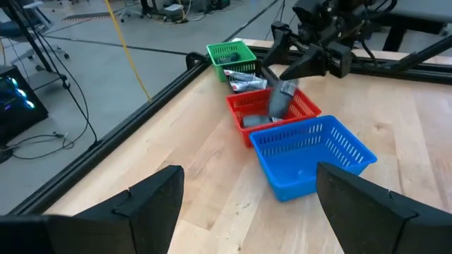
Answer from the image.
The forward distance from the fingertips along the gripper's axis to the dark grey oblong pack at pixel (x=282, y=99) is 13 inches.
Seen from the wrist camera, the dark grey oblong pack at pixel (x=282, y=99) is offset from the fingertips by 4 inches right.
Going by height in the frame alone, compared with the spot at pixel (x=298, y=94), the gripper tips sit lower.
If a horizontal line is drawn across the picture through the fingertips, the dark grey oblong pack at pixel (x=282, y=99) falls above it.
